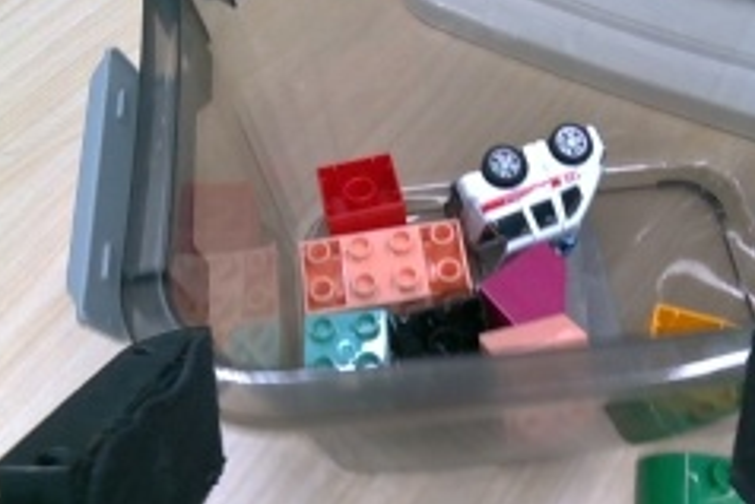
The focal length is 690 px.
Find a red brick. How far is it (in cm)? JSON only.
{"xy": [363, 191], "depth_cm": 28.4}
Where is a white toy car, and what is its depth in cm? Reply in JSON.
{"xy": [531, 182], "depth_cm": 25.9}
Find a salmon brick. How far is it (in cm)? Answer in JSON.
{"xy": [382, 261], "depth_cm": 26.7}
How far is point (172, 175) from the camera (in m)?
0.159
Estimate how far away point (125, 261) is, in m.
0.148
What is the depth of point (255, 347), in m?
0.202
